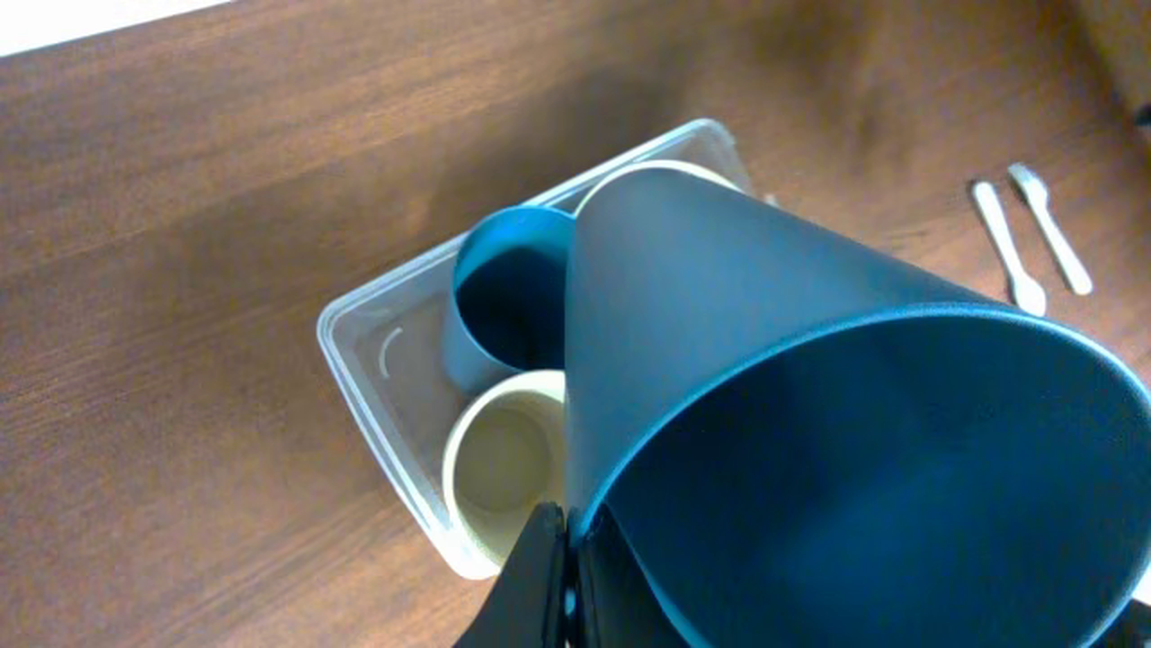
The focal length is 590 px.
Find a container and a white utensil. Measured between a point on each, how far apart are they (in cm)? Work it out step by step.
Container: at (382, 324), depth ≈ 44.1 cm
White utensil: at (1029, 182), depth ≈ 63.1 cm
Gap in the image plane ≈ 66.0 cm
Depth gap = 63.1 - 44.1 = 19.0 cm
Distance = sqrt(gap in the image plane^2 + depth gap^2) = sqrt(66.0^2 + 19.0^2) = 68.7 cm
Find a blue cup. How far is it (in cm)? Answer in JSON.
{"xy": [526, 321], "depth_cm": 44.8}
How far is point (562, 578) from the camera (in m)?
0.072
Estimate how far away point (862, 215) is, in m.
0.575
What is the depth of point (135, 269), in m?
0.404
